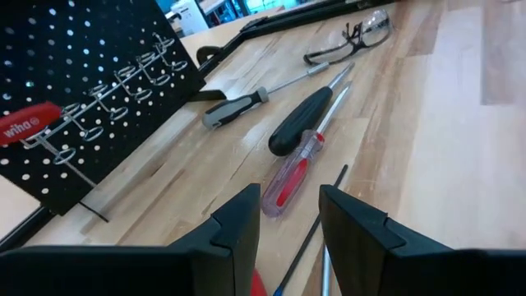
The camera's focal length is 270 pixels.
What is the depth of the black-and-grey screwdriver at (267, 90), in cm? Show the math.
Actual span ~ 20.2 cm
Endpoints: (203, 123), (323, 63)
Span in the image = sqrt((323 - 203)**2 + (123 - 63)**2) = 134 px
Distance = focal length * actual span / span in the image = 270 * 20.2 / 134 = 40.7 cm
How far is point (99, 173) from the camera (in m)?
0.370
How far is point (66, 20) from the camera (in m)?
0.330
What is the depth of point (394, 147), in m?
0.239
